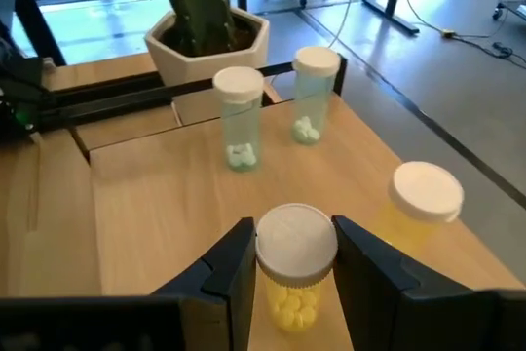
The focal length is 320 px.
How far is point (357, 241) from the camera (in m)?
0.085
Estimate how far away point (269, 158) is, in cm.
21.2
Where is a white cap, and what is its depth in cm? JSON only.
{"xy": [296, 237], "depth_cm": 9.7}
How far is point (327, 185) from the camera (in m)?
0.198
